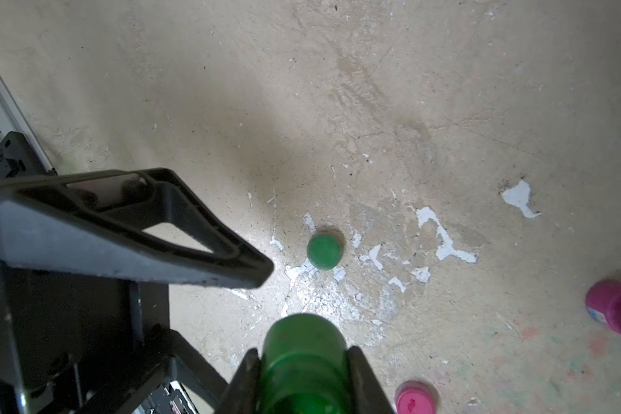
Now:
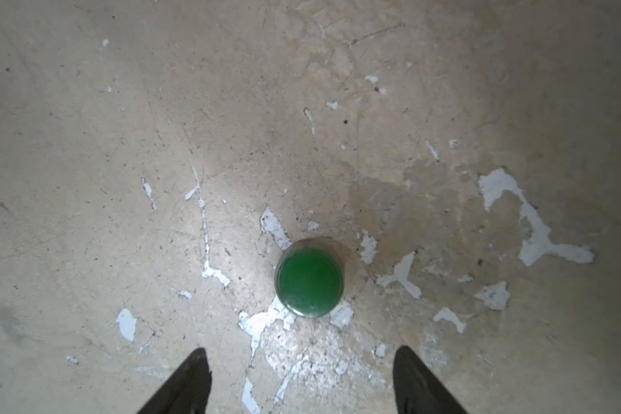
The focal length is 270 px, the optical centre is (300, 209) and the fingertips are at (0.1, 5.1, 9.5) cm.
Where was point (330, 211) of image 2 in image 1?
[339, 218]
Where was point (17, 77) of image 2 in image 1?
[196, 135]
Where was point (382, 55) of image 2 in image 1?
[371, 145]
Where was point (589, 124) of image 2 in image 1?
[474, 190]
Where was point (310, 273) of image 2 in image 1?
[324, 246]
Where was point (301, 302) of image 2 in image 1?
[318, 261]
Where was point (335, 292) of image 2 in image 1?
[336, 258]
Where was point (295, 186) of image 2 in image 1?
[322, 203]
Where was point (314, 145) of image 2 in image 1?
[334, 184]
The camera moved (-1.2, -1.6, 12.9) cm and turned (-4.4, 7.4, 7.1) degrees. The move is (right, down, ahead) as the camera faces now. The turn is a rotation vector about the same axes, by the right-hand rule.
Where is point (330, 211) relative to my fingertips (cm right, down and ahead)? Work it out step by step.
In image 1: (339, 218)
Lens distortion: small
Without the rotation = (339, 218) rotated by (4.4, -7.4, -7.1) degrees = (303, 195)
Parallax in x = 303 - 330 = -27 px
Pixels from centre = 303 - 300 = 3 px
Depth = (focal length * move right - pixels from centre * move ahead) / parallax = (270 * (-1.2) - 3 * 12.9) / (-27) = (-324 - 38.7) / (-27) = -362.7 / (-27) = 13.4 cm
Right of the camera = (x - centre x) * depth / focal length = (330 - 300) * 13.4 / 270 = 1.5 cm
Down from the camera = (y - centre y) * depth / focal length = (211 - 209) * 13.4 / 270 = 0.1 cm
From the fingertips = (right, down, depth) - fingertips = (1.5, 0.1, 13.4) - (0.1, 5.1, 9.5) = (1.4, -5.0, 3.9) cm
Is that point where the fingertips would close? no
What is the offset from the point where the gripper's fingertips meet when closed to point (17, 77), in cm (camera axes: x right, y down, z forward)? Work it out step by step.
In image 1: (196, 135)
Lens distortion: small
Without the rotation = (196, 135) rotated by (4.4, -7.4, -7.1) degrees = (140, 124)
Parallax in x = 140 - 17 = 123 px
Pixels from centre = 140 - 300 = -160 px
Depth = (focal length * move right - pixels from centre * move ahead) / parallax = (270 * (-1.2) - (-160) * 12.9) / 123 = (-324 - (-2064)) / 123 = 1740 / 123 = 14.1 cm
Right of the camera ~ -14.9 cm
Down from the camera ~ -6.4 cm
From the fingertips = (right, down, depth) - fingertips = (-14.9, -6.4, 14.1) - (0.1, 5.1, 9.5) = (-15.0, -11.5, 4.6) cm
Is that point where the fingertips would close? no
